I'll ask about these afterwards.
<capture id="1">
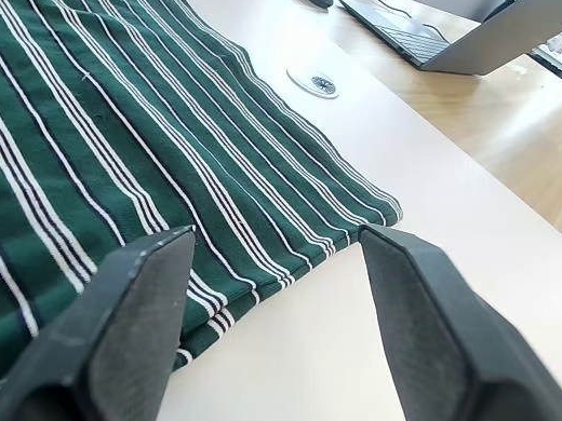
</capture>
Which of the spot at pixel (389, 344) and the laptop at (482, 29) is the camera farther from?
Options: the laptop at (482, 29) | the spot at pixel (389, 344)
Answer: the laptop at (482, 29)
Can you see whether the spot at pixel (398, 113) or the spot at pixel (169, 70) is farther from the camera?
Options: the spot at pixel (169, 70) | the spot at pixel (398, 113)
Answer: the spot at pixel (398, 113)
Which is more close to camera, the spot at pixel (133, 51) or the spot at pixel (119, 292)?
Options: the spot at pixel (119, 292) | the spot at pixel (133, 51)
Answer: the spot at pixel (119, 292)
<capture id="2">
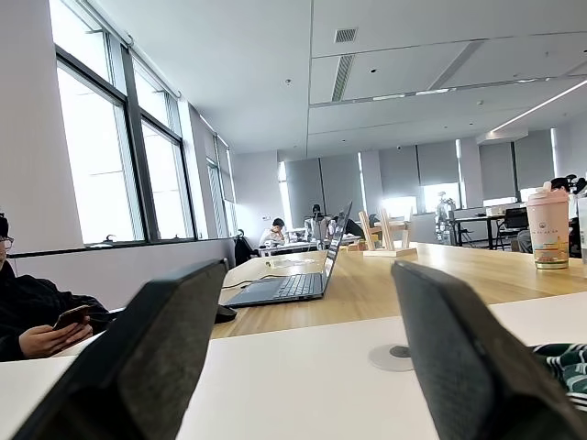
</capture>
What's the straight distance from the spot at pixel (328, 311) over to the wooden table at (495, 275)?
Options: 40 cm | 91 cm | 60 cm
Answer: 40 cm
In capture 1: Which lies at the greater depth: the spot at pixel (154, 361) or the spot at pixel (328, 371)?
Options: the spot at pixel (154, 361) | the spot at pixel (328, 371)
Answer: the spot at pixel (328, 371)
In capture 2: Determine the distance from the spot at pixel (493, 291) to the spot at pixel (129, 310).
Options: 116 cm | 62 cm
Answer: 62 cm
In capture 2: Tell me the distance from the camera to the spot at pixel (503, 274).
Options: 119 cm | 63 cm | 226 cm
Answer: 63 cm
